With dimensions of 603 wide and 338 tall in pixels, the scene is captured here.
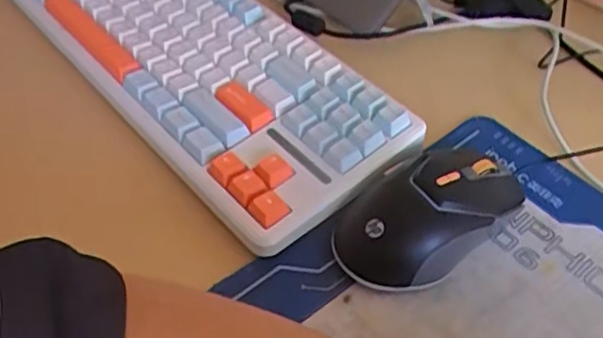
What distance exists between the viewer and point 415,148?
1.249 ft

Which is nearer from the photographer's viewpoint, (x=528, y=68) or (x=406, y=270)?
(x=406, y=270)

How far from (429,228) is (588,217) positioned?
12.1 centimetres

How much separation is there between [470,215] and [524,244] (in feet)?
0.17

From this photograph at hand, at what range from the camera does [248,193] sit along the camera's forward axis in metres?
0.34

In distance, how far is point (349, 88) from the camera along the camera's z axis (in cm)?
39.5

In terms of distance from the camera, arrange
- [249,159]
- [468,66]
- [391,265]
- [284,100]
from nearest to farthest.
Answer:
[391,265]
[249,159]
[284,100]
[468,66]

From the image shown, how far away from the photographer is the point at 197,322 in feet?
0.70

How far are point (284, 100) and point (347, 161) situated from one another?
63 millimetres

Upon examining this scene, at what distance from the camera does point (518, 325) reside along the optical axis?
0.32 meters

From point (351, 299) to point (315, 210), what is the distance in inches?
2.11

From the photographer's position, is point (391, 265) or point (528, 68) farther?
point (528, 68)

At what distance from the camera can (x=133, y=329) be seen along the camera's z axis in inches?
8.67

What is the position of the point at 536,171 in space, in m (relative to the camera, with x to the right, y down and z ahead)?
(0.154, 0.002, 0.398)

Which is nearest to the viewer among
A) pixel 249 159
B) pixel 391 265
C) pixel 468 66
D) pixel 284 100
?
pixel 391 265

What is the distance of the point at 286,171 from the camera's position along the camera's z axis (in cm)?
35.5

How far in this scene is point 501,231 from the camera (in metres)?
0.36

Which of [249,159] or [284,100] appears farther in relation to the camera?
[284,100]

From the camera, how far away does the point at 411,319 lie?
31.9 centimetres

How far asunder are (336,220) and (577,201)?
0.16 meters

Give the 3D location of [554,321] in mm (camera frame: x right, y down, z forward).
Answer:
(133, 81, 320)

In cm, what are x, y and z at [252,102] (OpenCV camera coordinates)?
(-3.1, -4.3, 38.8)

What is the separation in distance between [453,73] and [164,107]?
222mm
